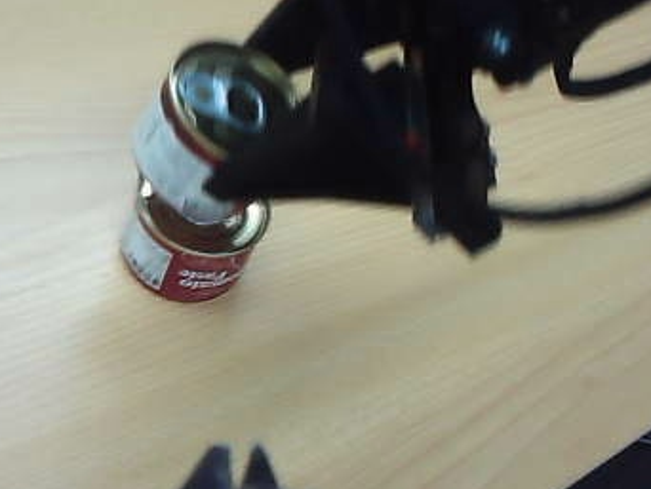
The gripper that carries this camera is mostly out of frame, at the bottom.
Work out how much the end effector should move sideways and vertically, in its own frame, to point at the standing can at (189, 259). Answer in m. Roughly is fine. It's 0.04 m left and 0.12 m down.
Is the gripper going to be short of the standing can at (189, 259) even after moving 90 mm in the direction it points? yes
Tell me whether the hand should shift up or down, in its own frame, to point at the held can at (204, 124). You'd move down.
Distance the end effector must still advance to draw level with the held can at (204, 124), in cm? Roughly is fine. Around 19 cm to go.
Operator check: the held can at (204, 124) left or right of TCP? Left, I think.
